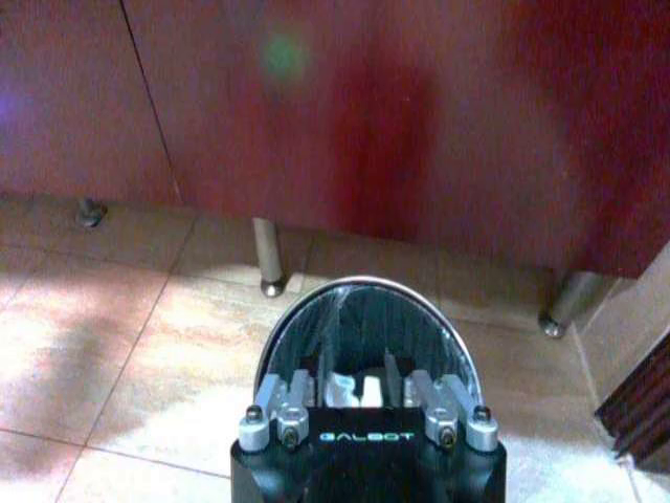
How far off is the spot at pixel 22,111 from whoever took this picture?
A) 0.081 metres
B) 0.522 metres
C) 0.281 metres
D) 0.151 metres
B
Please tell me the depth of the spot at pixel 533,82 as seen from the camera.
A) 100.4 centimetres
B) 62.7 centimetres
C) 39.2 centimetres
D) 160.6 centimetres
C
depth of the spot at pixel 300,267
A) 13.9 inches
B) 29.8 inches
B
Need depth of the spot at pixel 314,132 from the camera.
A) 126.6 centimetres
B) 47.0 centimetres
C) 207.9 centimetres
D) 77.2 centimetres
B
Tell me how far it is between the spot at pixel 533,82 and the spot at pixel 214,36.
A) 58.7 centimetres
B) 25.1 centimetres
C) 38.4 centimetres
C
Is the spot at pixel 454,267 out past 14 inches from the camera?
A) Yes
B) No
A
